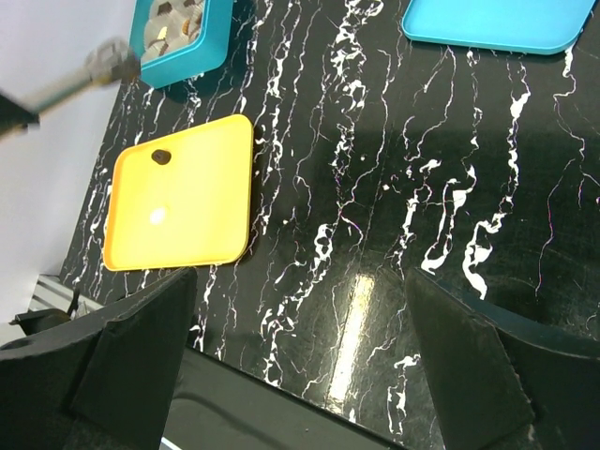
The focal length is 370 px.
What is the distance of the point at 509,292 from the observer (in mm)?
340

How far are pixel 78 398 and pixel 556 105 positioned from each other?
1.421 ft

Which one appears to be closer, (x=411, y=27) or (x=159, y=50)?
(x=411, y=27)

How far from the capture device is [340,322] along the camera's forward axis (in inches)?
16.30

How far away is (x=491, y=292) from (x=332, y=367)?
185mm

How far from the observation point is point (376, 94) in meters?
0.452

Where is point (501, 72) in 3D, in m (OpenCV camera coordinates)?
(0.209, -0.166, 0.385)

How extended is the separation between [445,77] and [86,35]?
711 mm

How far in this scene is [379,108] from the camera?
446 mm

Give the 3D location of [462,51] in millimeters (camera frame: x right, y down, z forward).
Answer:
(179, -201, 410)

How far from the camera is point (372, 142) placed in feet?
1.446

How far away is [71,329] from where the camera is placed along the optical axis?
85 mm

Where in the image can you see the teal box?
(179, 42)

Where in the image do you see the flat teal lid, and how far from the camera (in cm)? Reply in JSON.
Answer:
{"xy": [487, 22], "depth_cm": 39.9}

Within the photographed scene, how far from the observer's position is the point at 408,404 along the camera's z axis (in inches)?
14.28

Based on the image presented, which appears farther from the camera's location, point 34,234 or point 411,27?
point 34,234

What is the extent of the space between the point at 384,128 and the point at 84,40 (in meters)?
0.664

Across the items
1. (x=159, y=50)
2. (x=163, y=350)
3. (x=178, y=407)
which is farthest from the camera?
(x=159, y=50)

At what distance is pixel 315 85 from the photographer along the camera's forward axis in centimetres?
50.0
